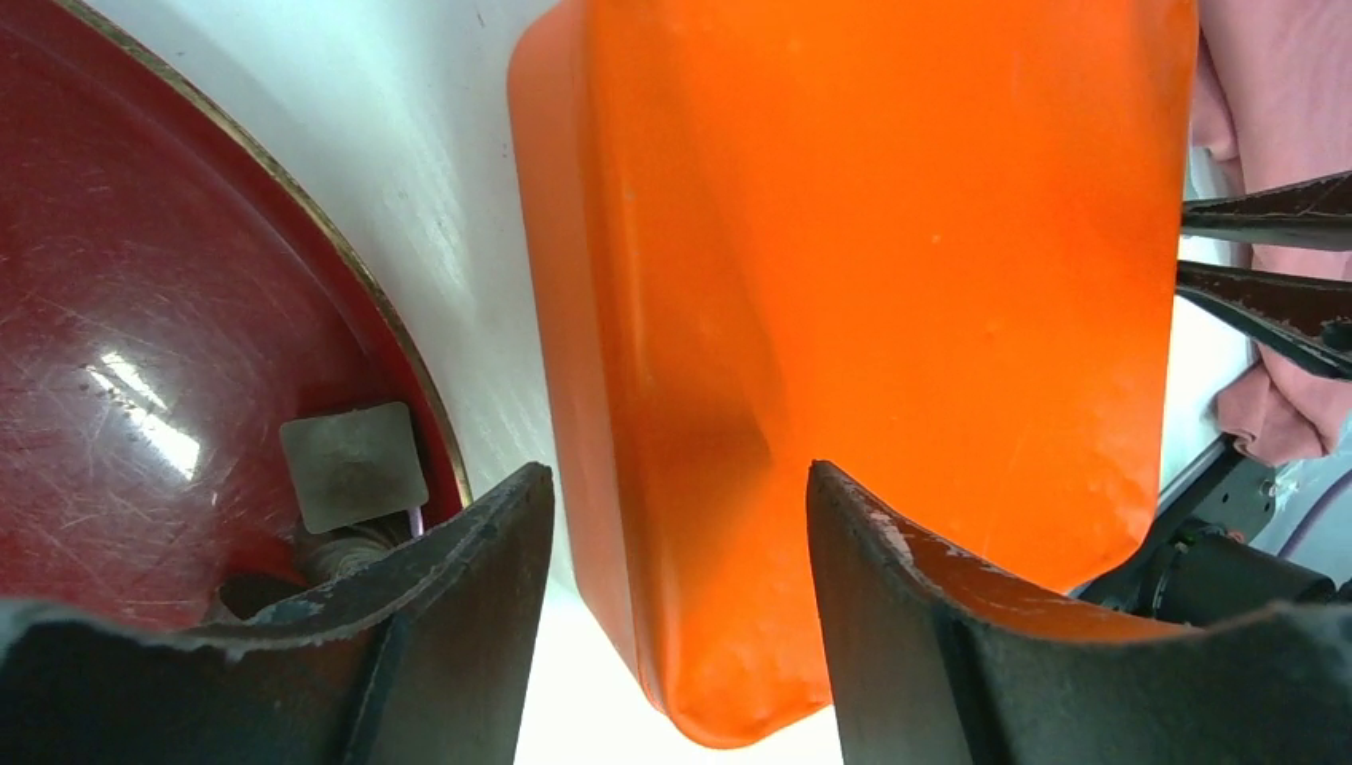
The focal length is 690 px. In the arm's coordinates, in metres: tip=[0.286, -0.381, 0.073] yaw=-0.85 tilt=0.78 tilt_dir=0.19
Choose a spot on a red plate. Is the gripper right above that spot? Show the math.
Red plate: at (200, 322)
Where the gripper would land: (678, 470)
Error right in the image ≈ -0.091 m
Error up in the image ≈ 0.032 m
Image right, in the arm's axes = (cos(yaw), sin(yaw)) = (cos(-0.85), sin(-0.85)) = (0.660, -0.751)
Image up, in the arm's axes = (-sin(yaw), cos(yaw)) = (0.751, 0.660)
Move = error right × image right + error up × image up = -0.091 × (0.660, -0.751) + 0.032 × (0.751, 0.660) = (-0.036, 0.089) m
New position = tip + move = (0.286, -0.381) + (-0.036, 0.089) = (0.250, -0.292) m
Length of the move = √((-0.036)² + 0.089²) = 0.096 m
Lined up (within 0.02 m)? 0.096 ≥ 0.02, so no
